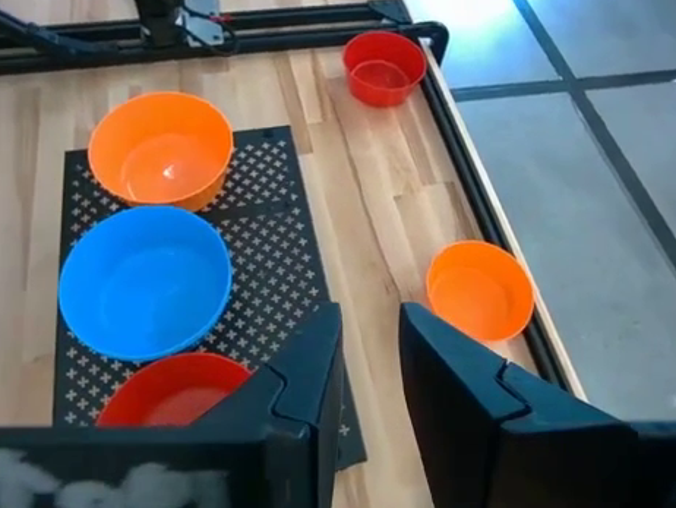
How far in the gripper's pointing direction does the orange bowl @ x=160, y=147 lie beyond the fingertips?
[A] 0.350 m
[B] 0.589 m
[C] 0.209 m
[A] 0.350 m
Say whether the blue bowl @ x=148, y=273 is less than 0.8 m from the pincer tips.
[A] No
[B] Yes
[B] Yes
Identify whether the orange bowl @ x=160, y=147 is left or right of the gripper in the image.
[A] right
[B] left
[B] left
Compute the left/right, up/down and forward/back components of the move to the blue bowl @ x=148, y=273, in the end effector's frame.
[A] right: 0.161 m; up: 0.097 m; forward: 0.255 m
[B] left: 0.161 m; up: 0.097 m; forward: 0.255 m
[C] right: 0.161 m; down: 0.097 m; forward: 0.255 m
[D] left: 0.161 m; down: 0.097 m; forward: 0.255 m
[D] left: 0.161 m; down: 0.097 m; forward: 0.255 m
